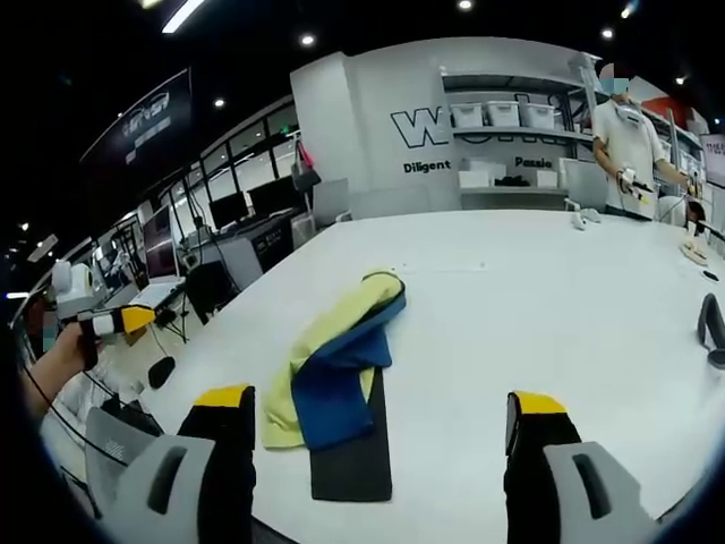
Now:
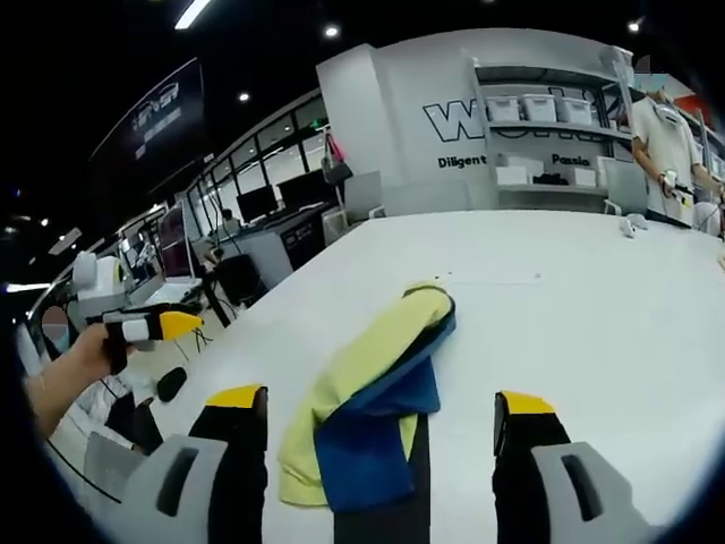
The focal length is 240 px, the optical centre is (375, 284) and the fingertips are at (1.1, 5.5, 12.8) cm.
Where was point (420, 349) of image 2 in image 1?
[372, 315]
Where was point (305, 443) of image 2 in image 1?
[284, 391]
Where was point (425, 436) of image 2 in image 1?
[380, 385]
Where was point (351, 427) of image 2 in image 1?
[321, 377]
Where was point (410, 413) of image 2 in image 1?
[368, 366]
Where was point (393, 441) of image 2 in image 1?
[354, 388]
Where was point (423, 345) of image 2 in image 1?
[375, 313]
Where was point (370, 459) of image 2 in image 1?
[337, 403]
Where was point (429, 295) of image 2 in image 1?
[382, 278]
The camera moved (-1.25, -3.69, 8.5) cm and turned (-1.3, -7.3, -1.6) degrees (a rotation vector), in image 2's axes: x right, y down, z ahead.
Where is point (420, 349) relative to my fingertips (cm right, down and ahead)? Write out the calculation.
Same point in image 1: (372, 315)
Lens distortion: small
With the camera's turn undone = (372, 315) rotated by (1.3, 7.3, 1.6) degrees = (402, 310)
Shift in y = 310 - 349 = -39 px
Pixels from centre = 310 - 284 = 26 px
Depth = (focal length * move down - pixels from centre * move ahead) / shift = (240 * (-3.69) - 26 * 8.5) / (-39) = (-885.6 - 221) / (-39) = -1106.6 / (-39) = 28.4 cm
Right of the camera ~ 5.5 cm
Down from the camera ~ 8.0 cm
From the fingertips = (right, down, depth) - fingertips = (5.5, 8.0, 28.4) - (1.1, 5.5, 12.8) = (4.4, 2.5, 15.6) cm
Is that point where the fingertips would close? no
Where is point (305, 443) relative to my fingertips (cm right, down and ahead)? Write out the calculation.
Same point in image 1: (284, 391)
Lens distortion: too large to triangulate
Depth by eye ~ 20.7 cm
Right of the camera ~ -7.5 cm
Down from the camera ~ 17.0 cm
From the fingertips = (right, down, depth) - fingertips = (-7.5, 17.0, 20.7) - (1.1, 5.5, 12.8) = (-8.6, 11.5, 7.9) cm
Is that point where the fingertips would close? no
